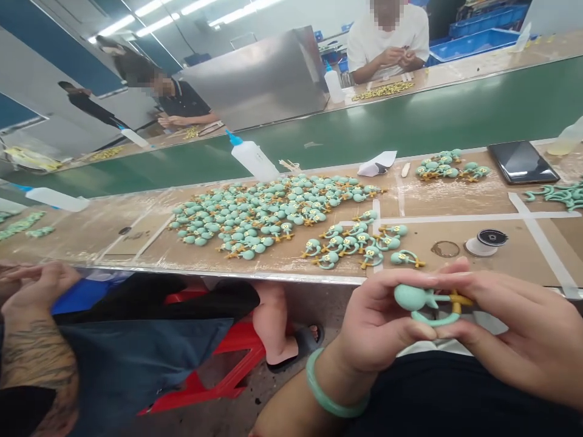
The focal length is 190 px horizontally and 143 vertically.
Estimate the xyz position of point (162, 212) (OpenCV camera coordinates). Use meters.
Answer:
(-0.442, -0.031, 0.813)

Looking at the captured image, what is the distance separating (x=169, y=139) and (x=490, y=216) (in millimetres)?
2091

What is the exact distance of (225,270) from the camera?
468 millimetres

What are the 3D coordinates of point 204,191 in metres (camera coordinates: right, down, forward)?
(-0.302, -0.134, 0.797)

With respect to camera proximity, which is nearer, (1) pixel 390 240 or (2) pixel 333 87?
(1) pixel 390 240

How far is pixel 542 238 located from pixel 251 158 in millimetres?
644

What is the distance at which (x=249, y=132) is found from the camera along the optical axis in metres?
1.226

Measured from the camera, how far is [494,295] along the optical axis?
97mm

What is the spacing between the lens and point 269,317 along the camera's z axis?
713mm

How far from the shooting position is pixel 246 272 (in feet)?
1.445

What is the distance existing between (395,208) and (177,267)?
55.7 cm

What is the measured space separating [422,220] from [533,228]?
0.542 feet

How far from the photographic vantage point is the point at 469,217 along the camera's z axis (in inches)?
11.26

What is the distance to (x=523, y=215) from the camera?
9.60 inches

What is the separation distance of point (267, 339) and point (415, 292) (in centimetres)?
85.6

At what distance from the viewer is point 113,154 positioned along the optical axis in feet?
6.647

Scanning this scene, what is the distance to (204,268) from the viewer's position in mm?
508

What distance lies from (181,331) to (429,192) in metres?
0.770

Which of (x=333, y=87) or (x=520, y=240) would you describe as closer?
(x=520, y=240)

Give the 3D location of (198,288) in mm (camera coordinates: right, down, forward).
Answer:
(-419, 444, 1046)
